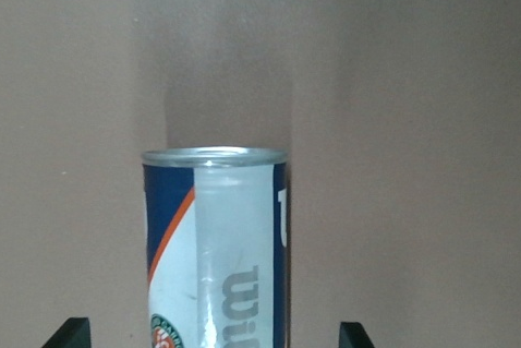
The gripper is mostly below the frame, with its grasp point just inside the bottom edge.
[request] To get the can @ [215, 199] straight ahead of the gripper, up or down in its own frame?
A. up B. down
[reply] A
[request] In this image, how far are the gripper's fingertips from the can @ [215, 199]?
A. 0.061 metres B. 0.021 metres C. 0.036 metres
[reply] A
